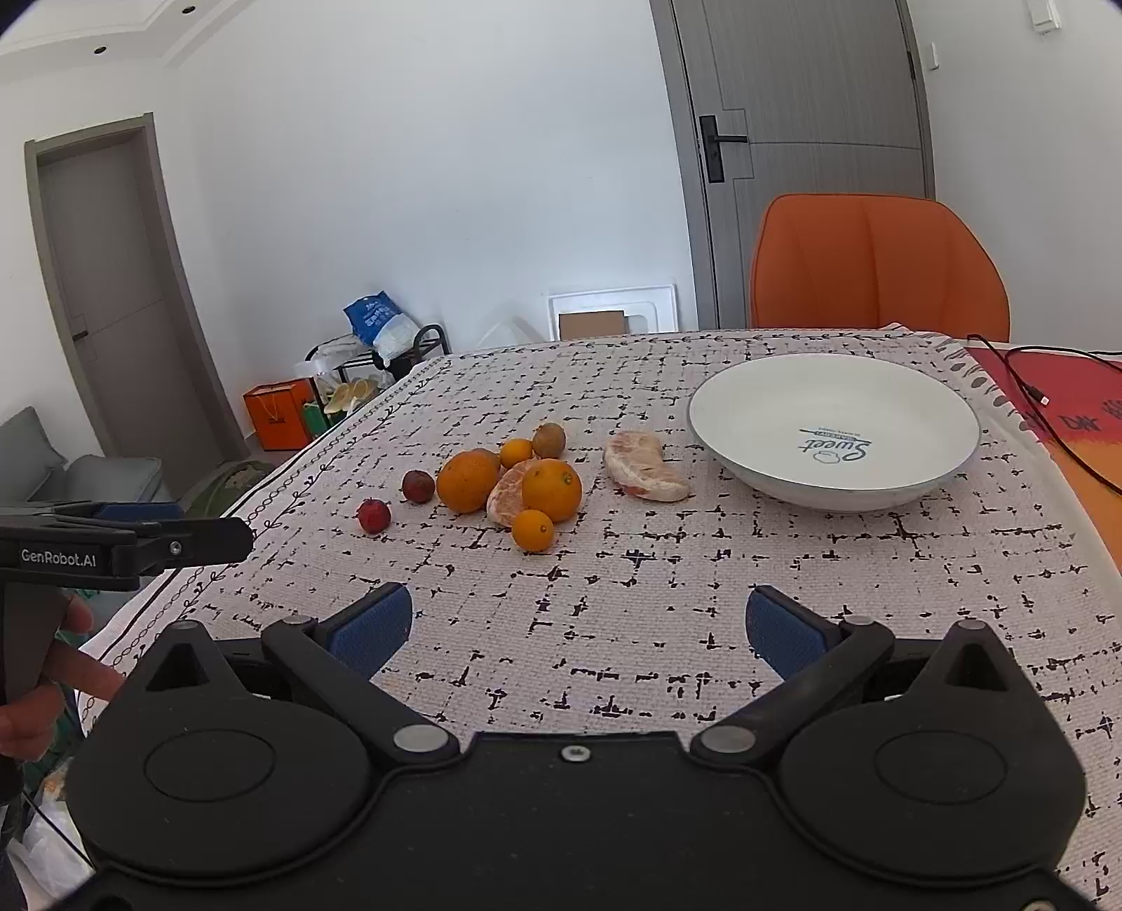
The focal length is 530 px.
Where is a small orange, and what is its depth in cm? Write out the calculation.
Position in the image: (551, 485)
Opposite edges: (525, 475), (580, 502)
Apparent span = √((580 - 525)² + (502 - 475)²) = 61 px
Physical span ≈ 3.7 cm
Distance from the camera = focal length · physical span / apparent span = 530 · 3.7 / 61 = 32.1 cm
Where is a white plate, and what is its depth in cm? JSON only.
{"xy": [820, 432], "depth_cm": 35.7}
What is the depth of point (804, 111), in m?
1.293
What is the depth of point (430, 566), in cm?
31.1
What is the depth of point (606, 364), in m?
0.556
